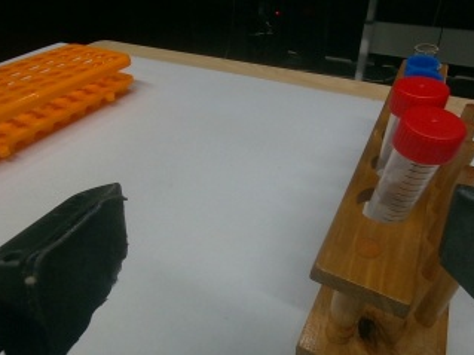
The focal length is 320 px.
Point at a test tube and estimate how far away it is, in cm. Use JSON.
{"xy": [430, 134], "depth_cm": 10.2}
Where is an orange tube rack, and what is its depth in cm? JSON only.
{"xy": [12, 103], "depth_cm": 32.1}
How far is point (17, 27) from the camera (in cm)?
106.2
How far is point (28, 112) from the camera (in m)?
0.343
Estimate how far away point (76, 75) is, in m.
0.372
